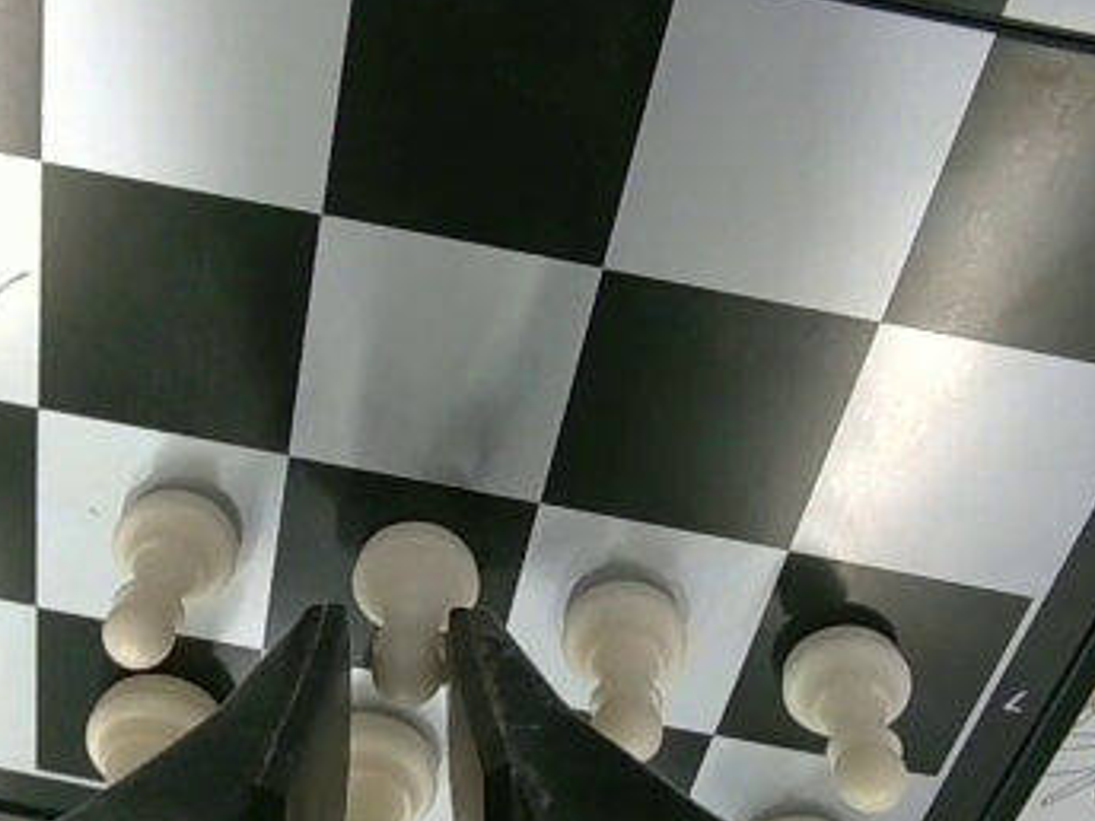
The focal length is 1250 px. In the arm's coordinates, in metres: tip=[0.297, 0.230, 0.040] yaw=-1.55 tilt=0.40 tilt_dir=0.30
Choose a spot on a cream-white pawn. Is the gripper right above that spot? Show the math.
Cream-white pawn: at (176, 536)
Spot straight below the gripper: (395, 618)
Offset right in the image: about -0.027 m
Offset up in the image: about 0.010 m
Image right, in the arm's axes = (cos(yaw), sin(yaw)) = (cos(-1.55), sin(-1.55)) = (0.021, -1.000)
Image up, in the arm's axes = (-sin(yaw), cos(yaw)) = (1.000, 0.021)
Move = offset right * image right + offset up * image up = -0.027 * (0.021, -1.000) + 0.010 * (1.000, 0.021) = (0.009, 0.027) m
Goal = tip + move = (0.297, 0.230) + (0.009, 0.027) = (0.306, 0.257) m
Length of the move = sqrt(0.009^2 + 0.027^2) = 0.028 m
Lined up (within 0.02 m)? 0.028 >= 0.02, so no
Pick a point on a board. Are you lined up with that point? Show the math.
Board: at (733, 198)
Spot straight below the gripper: (395, 618)
Offset right in the image: about 0.036 m
Offset up in the image: about 0.052 m
Image right, in the arm's axes = (cos(yaw), sin(yaw)) = (cos(-1.55), sin(-1.55)) = (0.021, -1.000)
Image up, in the arm's axes = (-sin(yaw), cos(yaw)) = (1.000, 0.021)
Move = offset right * image right + offset up * image up = 0.036 * (0.021, -1.000) + 0.052 * (1.000, 0.021) = (0.053, -0.035) m
Goal = tip + move = (0.297, 0.230) + (0.053, -0.035) = (0.350, 0.195) m
Length of the move = sqrt(0.053^2 + (-0.035)^2) = 0.064 m
Lined up (within 0.02 m)? 0.064 >= 0.02, so no
